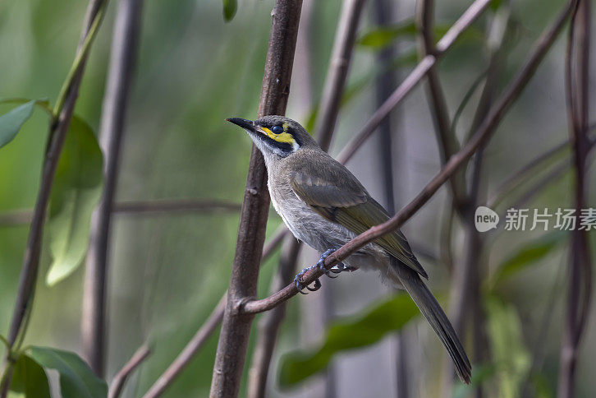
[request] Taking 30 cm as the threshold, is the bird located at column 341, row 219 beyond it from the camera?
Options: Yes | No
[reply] Yes
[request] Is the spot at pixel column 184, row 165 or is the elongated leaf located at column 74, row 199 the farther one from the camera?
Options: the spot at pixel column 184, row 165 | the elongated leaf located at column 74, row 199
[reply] the spot at pixel column 184, row 165
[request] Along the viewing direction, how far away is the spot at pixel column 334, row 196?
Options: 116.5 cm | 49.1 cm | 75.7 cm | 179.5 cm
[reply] 49.1 cm
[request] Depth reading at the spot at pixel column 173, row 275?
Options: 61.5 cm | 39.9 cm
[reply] 61.5 cm
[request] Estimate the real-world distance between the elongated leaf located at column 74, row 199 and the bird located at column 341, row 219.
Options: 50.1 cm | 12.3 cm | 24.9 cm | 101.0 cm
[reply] 12.3 cm
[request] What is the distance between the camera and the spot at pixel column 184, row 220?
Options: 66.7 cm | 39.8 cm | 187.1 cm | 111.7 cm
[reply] 66.7 cm
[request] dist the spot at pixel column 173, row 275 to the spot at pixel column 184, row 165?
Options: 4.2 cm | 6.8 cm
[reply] 6.8 cm
